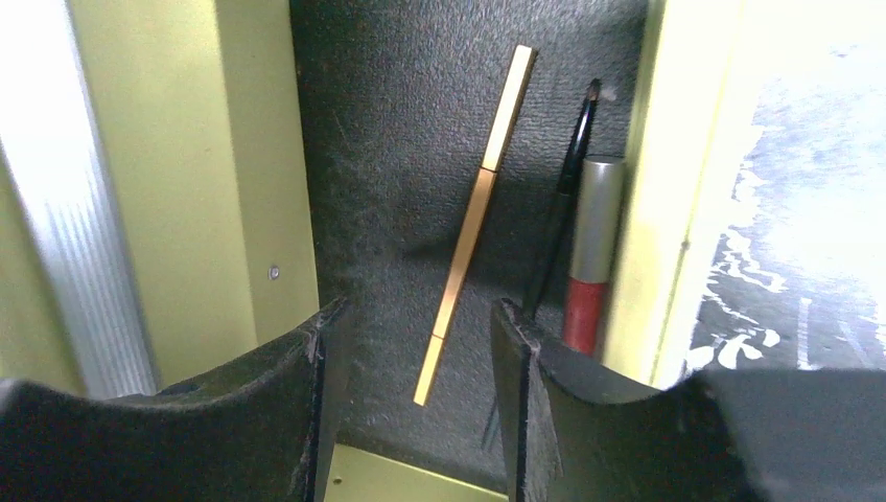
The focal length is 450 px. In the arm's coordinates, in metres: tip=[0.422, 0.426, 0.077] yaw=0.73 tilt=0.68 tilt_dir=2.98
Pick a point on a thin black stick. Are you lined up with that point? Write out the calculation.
Thin black stick: pixel (565, 188)
Spot straight below the gripper: (469, 267)
Gap right in the picture ≈ 0.035 m
Gap up in the picture ≈ 0.035 m
Picture right, in the arm's axes = (cos(yaw), sin(yaw)) = (cos(0.73), sin(0.73)) = (0.745, 0.667)
Picture up, in the arm's axes = (-sin(yaw), cos(yaw)) = (-0.667, 0.745)
Move = gap right · picture right + gap up · picture up = 0.035 · (0.745, 0.667) + 0.035 · (-0.667, 0.745) = (0.003, 0.049) m
Goal = tip + move = (0.422, 0.426) + (0.003, 0.049) = (0.425, 0.475) m
Distance to move = √(0.003² + 0.049²) = 0.049 m
Lined up (within 0.02 m)? 0.049 ≥ 0.02, so no
